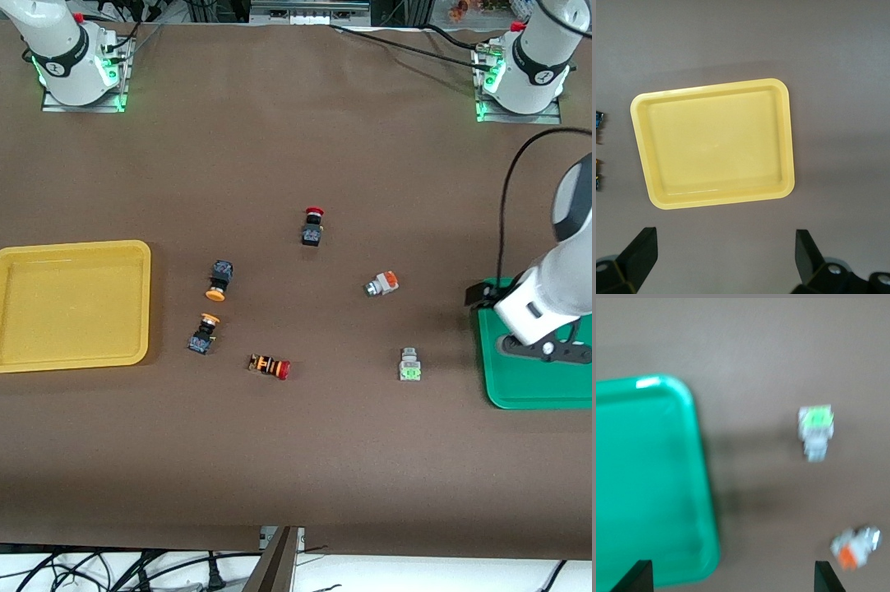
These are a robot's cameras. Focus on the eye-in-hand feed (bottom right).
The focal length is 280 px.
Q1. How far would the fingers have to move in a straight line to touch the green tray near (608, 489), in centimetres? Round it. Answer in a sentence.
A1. The green tray near (608, 489) lies roughly 26cm from the fingertips.

